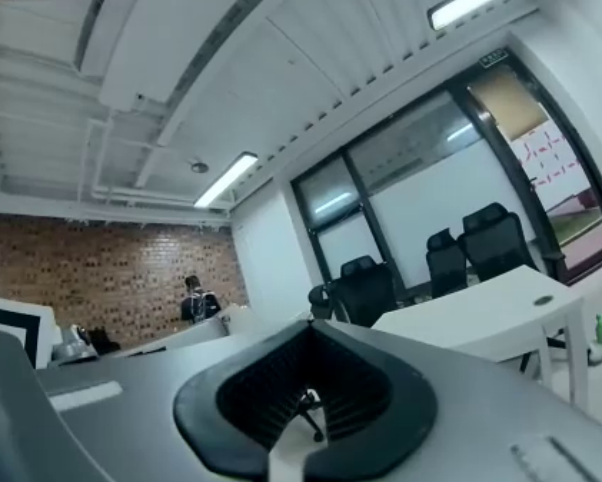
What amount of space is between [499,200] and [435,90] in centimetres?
145.6

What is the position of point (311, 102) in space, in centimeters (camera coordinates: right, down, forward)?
(10.0, -153.1, 209.4)

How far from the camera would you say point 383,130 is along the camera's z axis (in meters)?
2.352

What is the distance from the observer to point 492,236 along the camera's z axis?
1.232 m

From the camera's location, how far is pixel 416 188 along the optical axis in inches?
85.62

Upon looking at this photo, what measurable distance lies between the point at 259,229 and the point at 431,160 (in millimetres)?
2486

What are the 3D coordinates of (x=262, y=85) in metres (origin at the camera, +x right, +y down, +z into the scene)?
(-0.380, -1.453, 1.710)

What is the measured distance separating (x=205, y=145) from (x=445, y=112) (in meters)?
2.822

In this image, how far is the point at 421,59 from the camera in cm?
162.1

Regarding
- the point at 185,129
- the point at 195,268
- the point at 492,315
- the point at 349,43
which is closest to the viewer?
the point at 492,315

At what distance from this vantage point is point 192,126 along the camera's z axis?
6.313 ft

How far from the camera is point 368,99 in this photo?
80.17 inches

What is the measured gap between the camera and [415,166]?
7.117 feet

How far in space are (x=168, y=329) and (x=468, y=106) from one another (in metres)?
4.348

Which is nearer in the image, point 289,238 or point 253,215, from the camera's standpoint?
point 289,238

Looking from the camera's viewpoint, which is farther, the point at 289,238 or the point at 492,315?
the point at 289,238

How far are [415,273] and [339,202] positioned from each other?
1.284 m

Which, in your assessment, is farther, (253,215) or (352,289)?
(253,215)

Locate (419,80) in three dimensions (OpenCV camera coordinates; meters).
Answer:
(1.294, -1.725, 1.778)

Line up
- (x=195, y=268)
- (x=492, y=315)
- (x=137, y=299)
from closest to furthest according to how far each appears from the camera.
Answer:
(x=492, y=315) → (x=137, y=299) → (x=195, y=268)

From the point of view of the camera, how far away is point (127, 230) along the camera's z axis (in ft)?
7.883

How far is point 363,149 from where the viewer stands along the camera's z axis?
2524mm

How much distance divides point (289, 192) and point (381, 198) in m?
1.320
